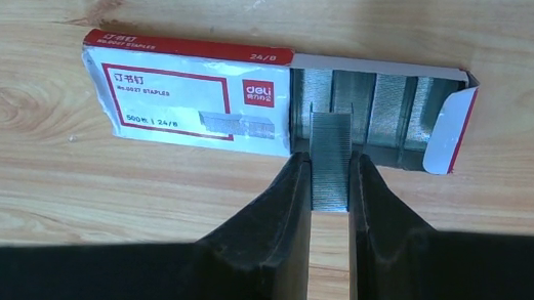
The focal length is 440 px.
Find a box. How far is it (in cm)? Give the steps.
Location: (209, 94)
Edges: (93, 80), (466, 123)
Size in pixels = √((466 - 93)² + (123 - 80)²) = 375 px
Actual size ≈ 12.4 cm
Depth = focal length · actual size / size in pixels = 440 · 12.4 / 375 = 14.5 cm
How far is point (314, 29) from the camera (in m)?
0.137
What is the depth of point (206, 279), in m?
0.040
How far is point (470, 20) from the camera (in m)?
0.129
